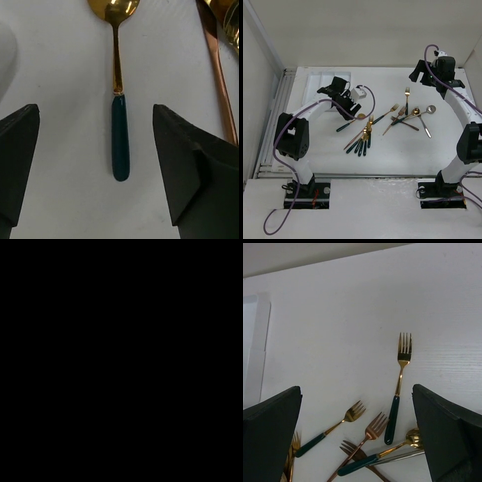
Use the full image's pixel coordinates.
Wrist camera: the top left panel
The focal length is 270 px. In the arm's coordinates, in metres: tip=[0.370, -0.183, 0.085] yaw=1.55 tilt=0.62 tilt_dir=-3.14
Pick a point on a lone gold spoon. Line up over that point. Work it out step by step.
Lone gold spoon: at (116, 35)
Going straight down, the gripper lands at: (98, 77)
Gap right in the picture ≈ 0.013 m
Gap up in the picture ≈ 0.034 m
Picture right, in the arm's axes = (cos(yaw), sin(yaw)) = (cos(1.55), sin(1.55)) = (0.021, 1.000)
Picture up, in the arm's axes = (-sin(yaw), cos(yaw)) = (-1.000, 0.021)
Move = gap right × picture right + gap up × picture up = 0.013 × (0.021, 1.000) + 0.034 × (-1.000, 0.021) = (-0.034, 0.014) m
Target = tip + move = (0.370, -0.183) + (-0.034, 0.014) = (0.336, -0.169) m
Length of the move = √((-0.034)² + 0.014²) = 0.037 m
Lined up already (within 0.02 m)? 0.037 ≥ 0.02, so no
